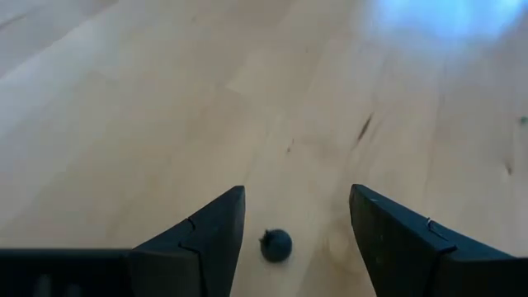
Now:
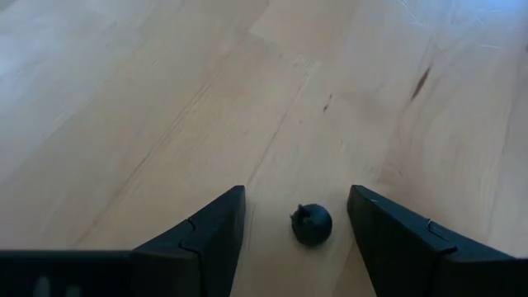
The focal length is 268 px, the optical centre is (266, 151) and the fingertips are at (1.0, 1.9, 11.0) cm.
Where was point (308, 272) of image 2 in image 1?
[273, 283]
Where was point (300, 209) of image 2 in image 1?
[267, 234]
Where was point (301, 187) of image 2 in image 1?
[269, 216]
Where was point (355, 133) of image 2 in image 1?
[312, 171]
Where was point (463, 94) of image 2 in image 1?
[397, 137]
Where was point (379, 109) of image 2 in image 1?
[331, 151]
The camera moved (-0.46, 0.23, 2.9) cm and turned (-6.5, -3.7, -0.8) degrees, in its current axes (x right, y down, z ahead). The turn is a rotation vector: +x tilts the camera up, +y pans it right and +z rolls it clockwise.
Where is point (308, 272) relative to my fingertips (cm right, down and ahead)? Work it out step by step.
Match in image 1: (273, 283)
Lens distortion: small
Without the rotation = (273, 283) rotated by (6.5, 3.7, 0.8) degrees = (288, 248)
Parallax in y = 248 - 272 = -24 px
Pixels from centre = 248 - 151 = 97 px
Depth = (focal length * move down - pixels from centre * move ahead) / parallax = (268 * 0.23 - 97 * 2.9) / (-24) = (61.64 - 281.3) / (-24) = -219.66 / (-24) = 9.2 cm
Right of the camera = (x - centre x) * depth / focal length = (308 - 266) * 9.2 / 268 = 1.4 cm
Down from the camera = (y - centre y) * depth / focal length = (272 - 151) * 9.2 / 268 = 4.2 cm
Offset = (right, down, depth) - fingertips = (1.4, 4.2, 9.2) - (1.0, 1.9, 11.0) = (0.4, 2.3, -1.8) cm
Would the fingertips close on that exact spot? maybe
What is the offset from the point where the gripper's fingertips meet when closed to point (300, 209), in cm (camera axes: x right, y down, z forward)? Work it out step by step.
Match in image 1: (267, 234)
Lens distortion: small
Without the rotation = (267, 234) rotated by (6.5, 3.7, 0.8) degrees = (283, 202)
Parallax in x = 283 - 300 = -17 px
Pixels from centre = 283 - 266 = 17 px
Depth = (focal length * move right - pixels from centre * move ahead) / parallax = (268 * (-0.46) - 17 * 2.9) / (-17) = (-123.28 - 49.3) / (-17) = -172.58 / (-17) = 10.2 cm
Right of the camera = (x - centre x) * depth / focal length = (300 - 266) * 10.2 / 268 = 1.3 cm
Down from the camera = (y - centre y) * depth / focal length = (209 - 151) * 10.2 / 268 = 2.2 cm
Offset = (right, down, depth) - fingertips = (1.3, 2.2, 10.2) - (1.0, 1.9, 11.0) = (0.3, 0.3, -0.8) cm
Would the fingertips close on that exact spot? yes
